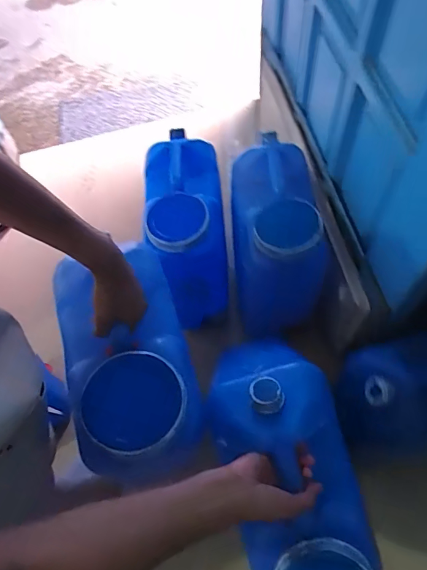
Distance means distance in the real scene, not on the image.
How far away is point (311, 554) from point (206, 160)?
0.70m

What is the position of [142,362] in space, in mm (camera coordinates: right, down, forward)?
(-86, 94, 515)

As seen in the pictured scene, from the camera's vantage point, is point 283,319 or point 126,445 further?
point 283,319

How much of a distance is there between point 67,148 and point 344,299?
41.37 inches

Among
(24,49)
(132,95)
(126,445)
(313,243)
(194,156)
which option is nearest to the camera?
(126,445)

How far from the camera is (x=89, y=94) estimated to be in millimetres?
1688

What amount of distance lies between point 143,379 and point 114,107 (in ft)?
4.71

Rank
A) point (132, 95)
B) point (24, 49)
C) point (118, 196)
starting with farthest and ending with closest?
point (24, 49) → point (132, 95) → point (118, 196)

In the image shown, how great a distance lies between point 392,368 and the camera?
0.70 m

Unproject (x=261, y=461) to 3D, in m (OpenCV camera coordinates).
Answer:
(0.055, 0.200, 0.483)

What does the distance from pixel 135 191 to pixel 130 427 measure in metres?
0.97

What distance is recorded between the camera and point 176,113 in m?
1.66

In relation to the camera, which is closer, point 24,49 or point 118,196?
point 118,196

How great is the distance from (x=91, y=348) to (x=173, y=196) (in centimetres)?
36.2

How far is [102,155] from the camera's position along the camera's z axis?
1434 millimetres

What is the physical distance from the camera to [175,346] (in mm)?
595

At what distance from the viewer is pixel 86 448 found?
1.766 feet

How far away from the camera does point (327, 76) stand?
0.83 metres

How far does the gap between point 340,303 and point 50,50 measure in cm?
179.6

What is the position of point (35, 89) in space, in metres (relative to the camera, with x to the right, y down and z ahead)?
(-0.723, -0.790, 1.730)

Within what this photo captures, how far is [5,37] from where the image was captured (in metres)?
1.88

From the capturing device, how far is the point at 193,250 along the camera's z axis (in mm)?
799

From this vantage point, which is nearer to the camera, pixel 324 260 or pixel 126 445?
pixel 126 445
